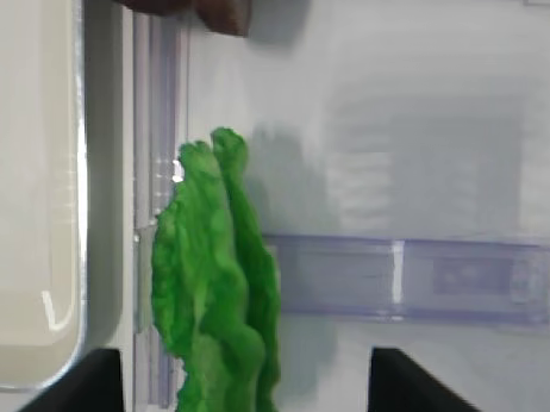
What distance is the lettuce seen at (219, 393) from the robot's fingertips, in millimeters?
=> 31 millimeters
